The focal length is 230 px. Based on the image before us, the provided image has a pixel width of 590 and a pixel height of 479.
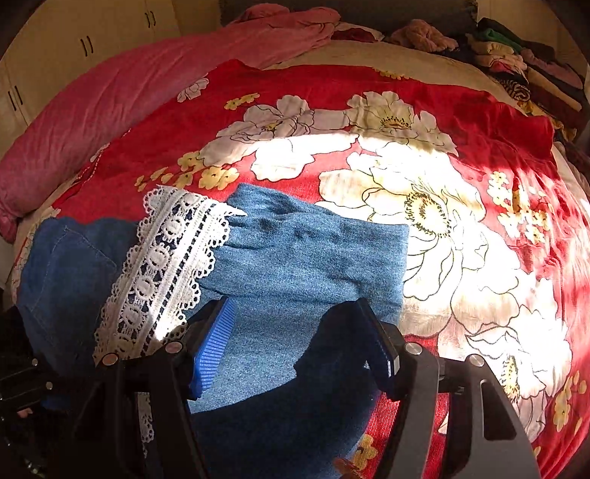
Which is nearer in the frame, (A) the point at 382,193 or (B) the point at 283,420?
(B) the point at 283,420

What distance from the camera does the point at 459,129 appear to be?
23.5 cm

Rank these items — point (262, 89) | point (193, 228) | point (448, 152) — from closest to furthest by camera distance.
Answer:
point (193, 228) < point (448, 152) < point (262, 89)

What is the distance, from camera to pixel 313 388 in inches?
3.54

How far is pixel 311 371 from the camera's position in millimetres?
94

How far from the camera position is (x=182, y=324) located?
0.364 feet

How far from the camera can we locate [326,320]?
0.11m

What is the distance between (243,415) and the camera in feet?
0.28

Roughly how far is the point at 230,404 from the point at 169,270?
0.257ft

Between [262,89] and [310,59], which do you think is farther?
[310,59]

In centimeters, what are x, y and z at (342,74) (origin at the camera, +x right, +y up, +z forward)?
(8.4, 29.1, 32.9)

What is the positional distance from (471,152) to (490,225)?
122 mm

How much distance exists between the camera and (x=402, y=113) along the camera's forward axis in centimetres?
24.8

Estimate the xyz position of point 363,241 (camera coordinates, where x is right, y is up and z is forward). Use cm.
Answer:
(3.8, -0.1, 12.4)

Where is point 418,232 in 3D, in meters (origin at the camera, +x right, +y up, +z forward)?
(0.086, 0.005, 0.146)

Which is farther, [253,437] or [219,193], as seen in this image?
[219,193]

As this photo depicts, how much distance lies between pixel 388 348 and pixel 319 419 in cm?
4.9

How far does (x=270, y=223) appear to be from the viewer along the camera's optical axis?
13.0cm

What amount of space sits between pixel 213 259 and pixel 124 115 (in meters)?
0.49

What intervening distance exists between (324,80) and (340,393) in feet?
1.27

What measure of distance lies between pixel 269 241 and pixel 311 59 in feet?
2.55

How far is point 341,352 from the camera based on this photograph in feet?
0.32

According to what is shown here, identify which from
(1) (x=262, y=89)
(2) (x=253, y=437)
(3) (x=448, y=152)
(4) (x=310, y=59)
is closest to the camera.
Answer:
(2) (x=253, y=437)
